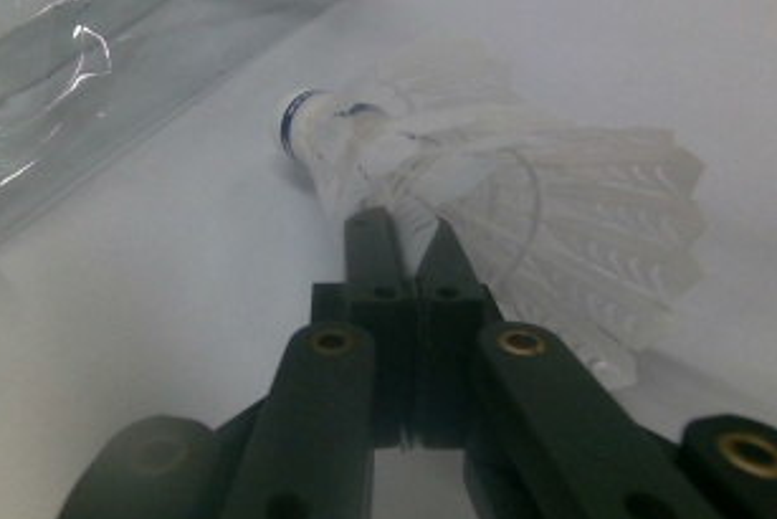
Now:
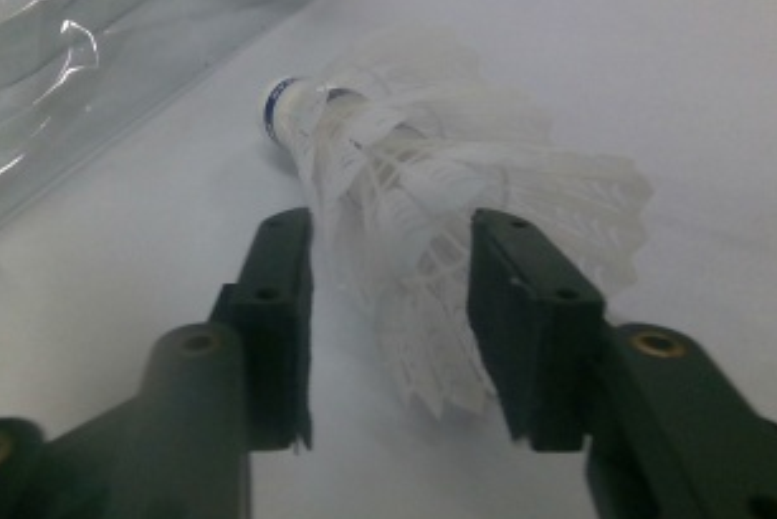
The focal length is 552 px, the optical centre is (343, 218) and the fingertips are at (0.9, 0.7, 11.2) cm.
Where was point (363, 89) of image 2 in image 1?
[384, 104]
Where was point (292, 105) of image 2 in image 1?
[310, 120]
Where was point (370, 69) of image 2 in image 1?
[392, 82]
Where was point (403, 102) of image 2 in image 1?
[427, 116]
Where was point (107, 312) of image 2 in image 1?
[116, 328]
